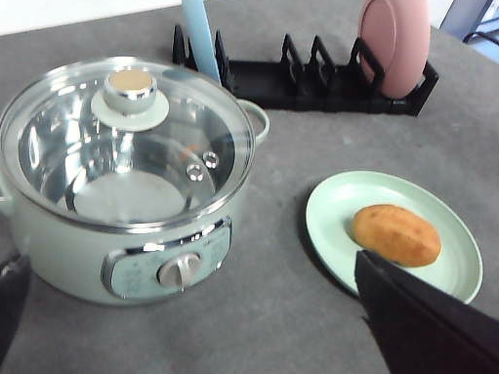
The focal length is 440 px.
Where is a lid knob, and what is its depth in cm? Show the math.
Pixel: (129, 89)
Opposite edges: (103, 92), (155, 92)
Apparent size = 155 - 103 = 52 px
True size ~ 4.5 cm
Depth = focal length * true size / apparent size = 440 * 4.5 / 52 = 38.1 cm
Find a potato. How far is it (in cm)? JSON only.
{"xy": [389, 230], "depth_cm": 49.4}
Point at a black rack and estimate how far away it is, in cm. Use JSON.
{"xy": [289, 84], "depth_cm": 74.6}
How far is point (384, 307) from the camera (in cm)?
9.8
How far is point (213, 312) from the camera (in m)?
0.449
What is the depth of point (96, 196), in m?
0.494
